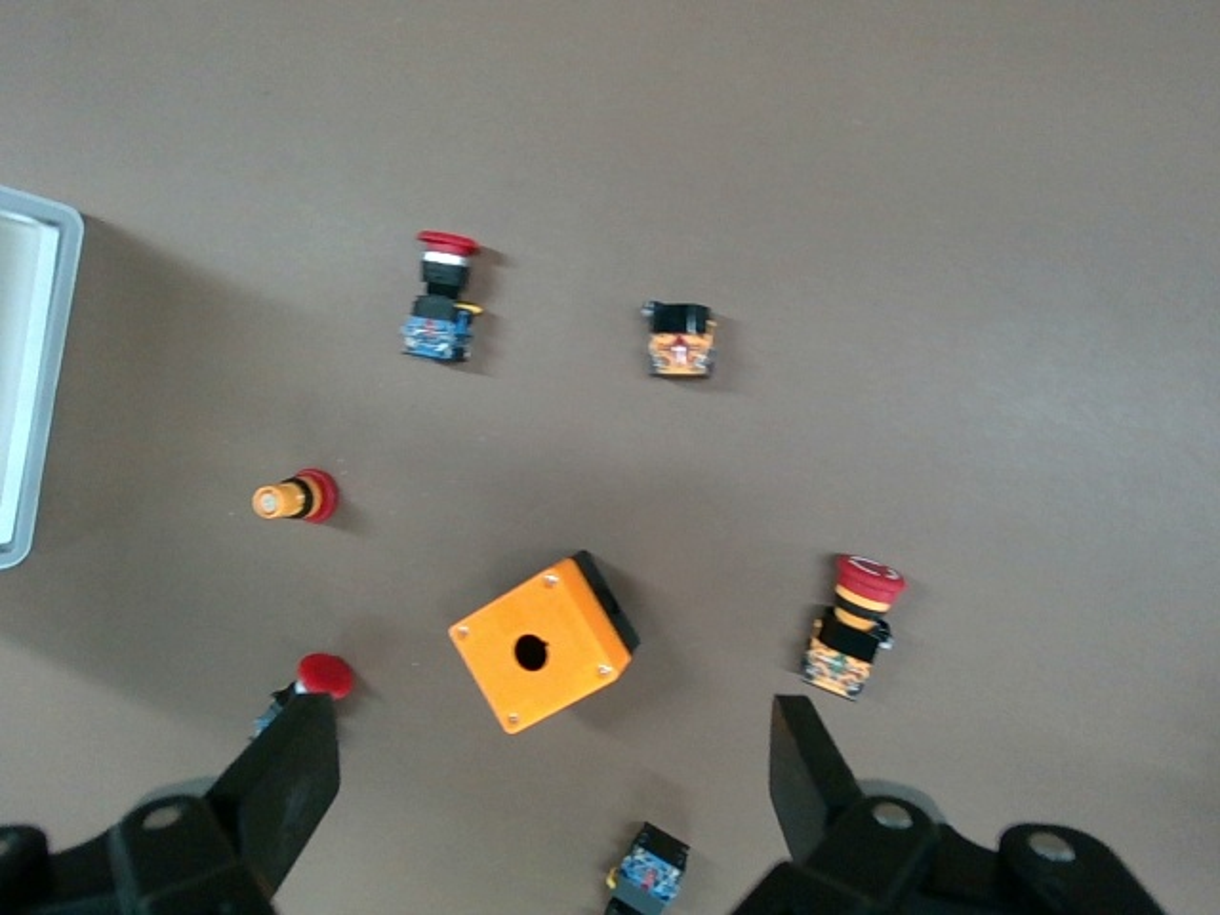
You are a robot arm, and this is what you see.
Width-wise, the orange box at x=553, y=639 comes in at 0.093 m.
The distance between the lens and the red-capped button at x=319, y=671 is 0.505 m.
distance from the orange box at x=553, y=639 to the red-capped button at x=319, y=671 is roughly 0.196 m
